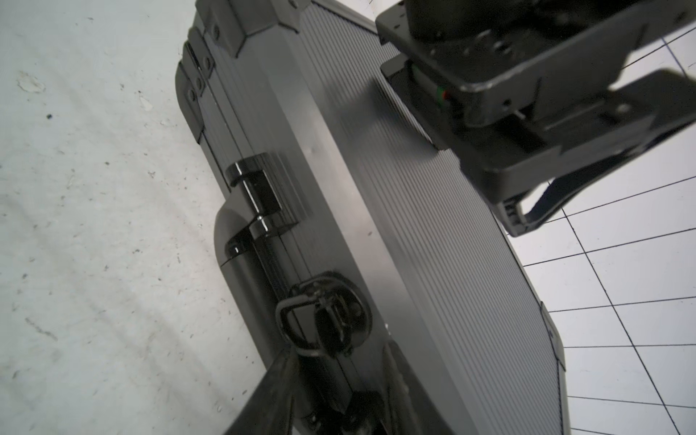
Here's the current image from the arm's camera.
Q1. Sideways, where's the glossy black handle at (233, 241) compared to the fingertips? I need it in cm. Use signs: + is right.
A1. -6.3

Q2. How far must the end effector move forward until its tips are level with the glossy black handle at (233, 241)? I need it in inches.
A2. 2.0

